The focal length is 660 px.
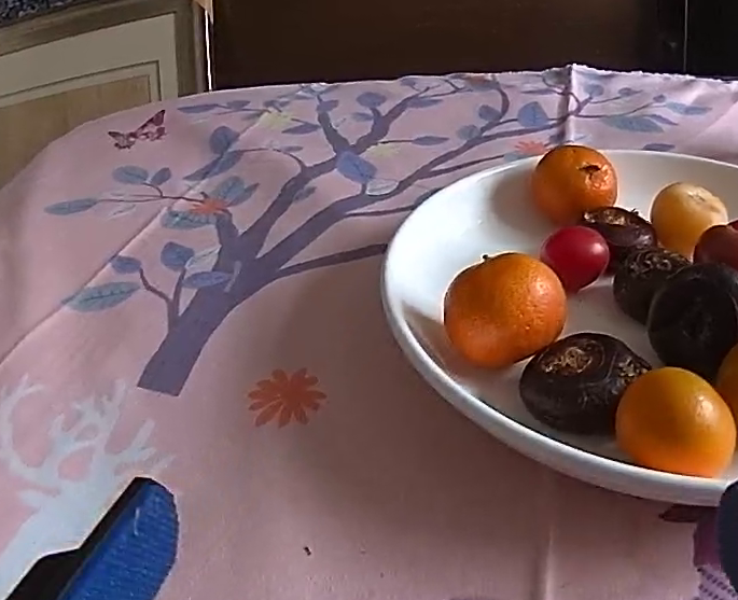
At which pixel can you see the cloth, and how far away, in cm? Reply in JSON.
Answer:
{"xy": [292, 562], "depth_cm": 20.1}

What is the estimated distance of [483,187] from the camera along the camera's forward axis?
0.346 meters

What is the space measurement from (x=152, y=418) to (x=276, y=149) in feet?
0.928

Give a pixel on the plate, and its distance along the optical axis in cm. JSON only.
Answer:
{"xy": [423, 294], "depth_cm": 28.0}

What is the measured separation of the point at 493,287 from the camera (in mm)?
232

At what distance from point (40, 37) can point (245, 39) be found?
425 millimetres

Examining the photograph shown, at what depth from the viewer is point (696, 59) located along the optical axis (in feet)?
3.352

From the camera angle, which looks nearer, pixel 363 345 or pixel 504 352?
pixel 504 352

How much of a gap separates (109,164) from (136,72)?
2.377 feet

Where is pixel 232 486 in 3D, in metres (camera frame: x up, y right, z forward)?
(-0.067, -0.050, 0.230)

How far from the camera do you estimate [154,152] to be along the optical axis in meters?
0.531

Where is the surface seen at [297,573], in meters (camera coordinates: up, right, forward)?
(-0.086, -0.024, 0.197)

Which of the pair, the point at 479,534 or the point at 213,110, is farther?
the point at 213,110

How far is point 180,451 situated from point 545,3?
3.554 ft

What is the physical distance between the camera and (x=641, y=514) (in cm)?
19.9

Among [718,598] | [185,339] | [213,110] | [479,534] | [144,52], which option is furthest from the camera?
[144,52]

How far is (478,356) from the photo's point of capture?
238 millimetres

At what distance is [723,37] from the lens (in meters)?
0.987

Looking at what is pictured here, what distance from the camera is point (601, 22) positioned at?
1071mm
